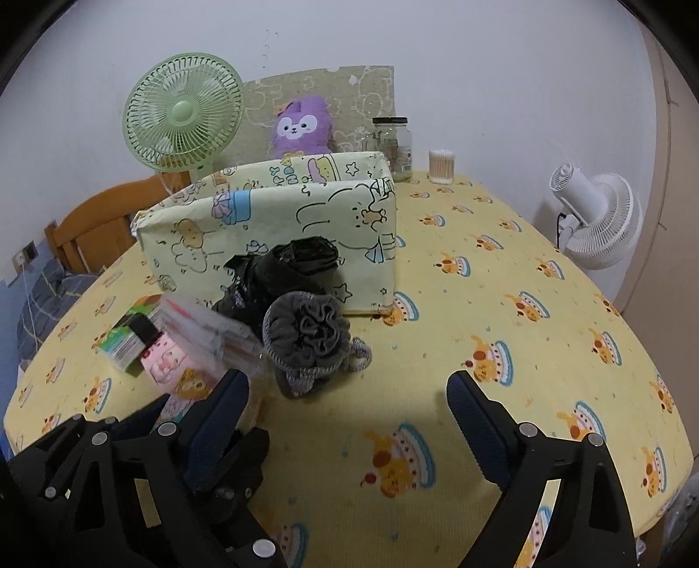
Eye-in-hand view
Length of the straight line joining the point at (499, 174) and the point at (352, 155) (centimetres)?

54.6

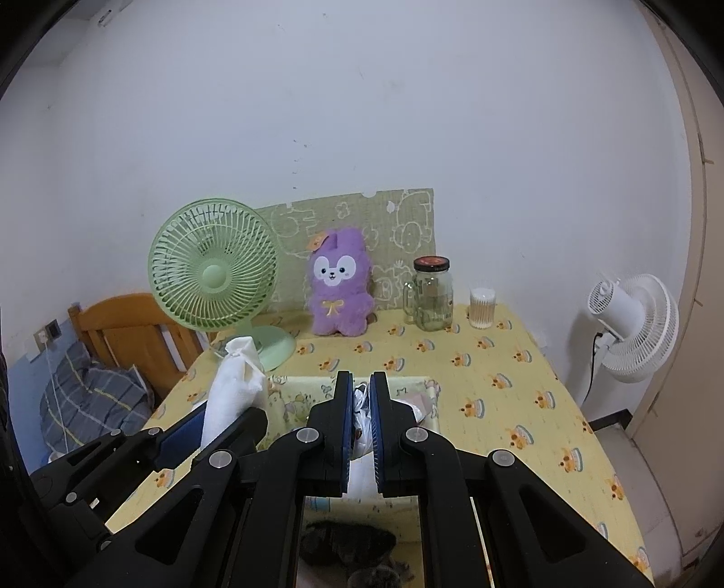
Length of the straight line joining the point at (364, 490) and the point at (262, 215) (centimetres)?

59.8

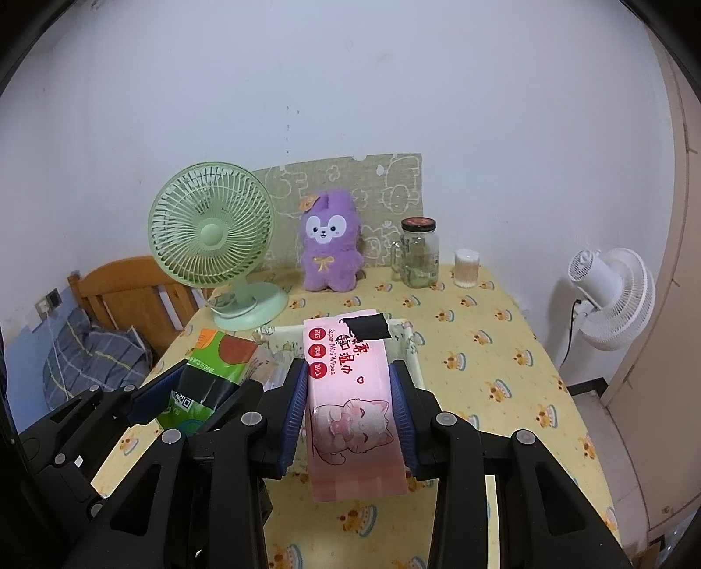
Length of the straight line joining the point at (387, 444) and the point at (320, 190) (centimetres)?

58.5

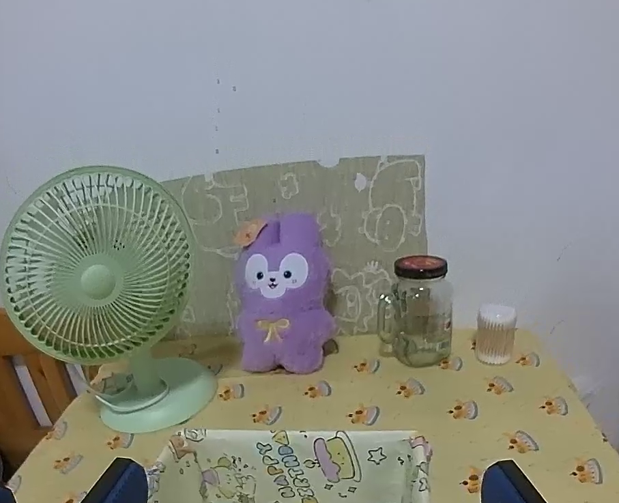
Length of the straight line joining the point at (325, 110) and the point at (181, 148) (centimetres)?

22.1

